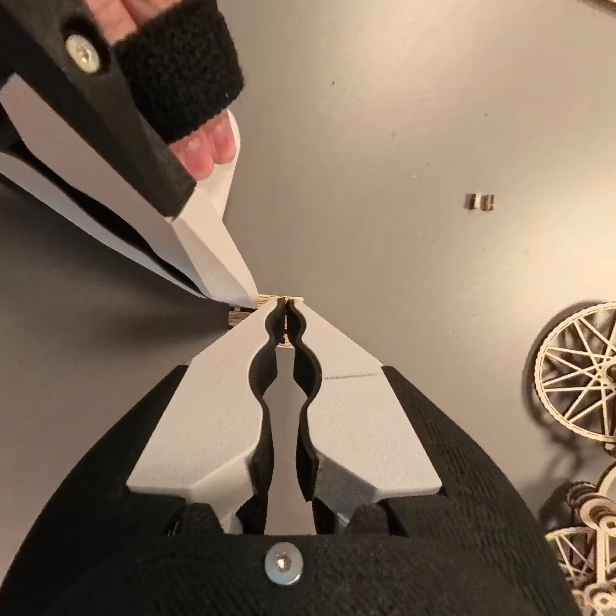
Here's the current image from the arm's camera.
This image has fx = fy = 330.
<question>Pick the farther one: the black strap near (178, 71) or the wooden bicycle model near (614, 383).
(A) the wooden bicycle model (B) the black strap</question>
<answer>(A) the wooden bicycle model</answer>
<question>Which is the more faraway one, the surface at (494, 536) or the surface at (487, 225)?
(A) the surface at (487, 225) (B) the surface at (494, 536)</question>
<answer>(A) the surface at (487, 225)</answer>
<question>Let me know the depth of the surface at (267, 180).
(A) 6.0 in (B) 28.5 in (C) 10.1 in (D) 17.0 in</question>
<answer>(A) 6.0 in</answer>
